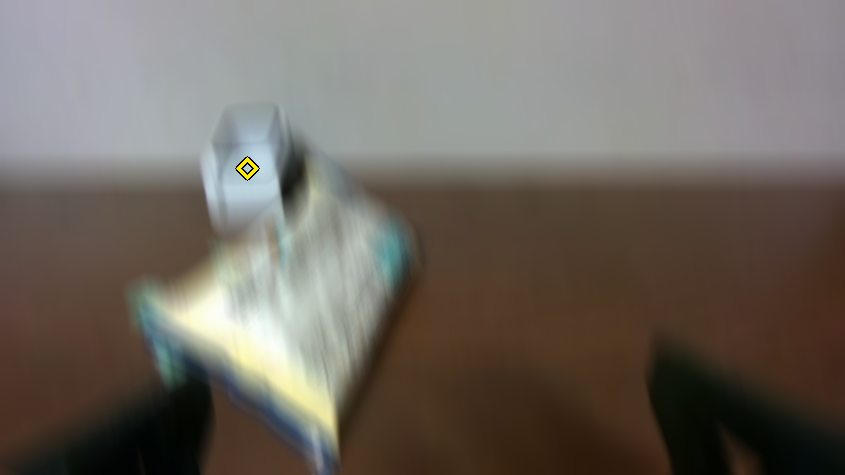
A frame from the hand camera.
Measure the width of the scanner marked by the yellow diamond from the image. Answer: 0.105 m
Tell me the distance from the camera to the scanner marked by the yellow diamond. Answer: 0.480 m
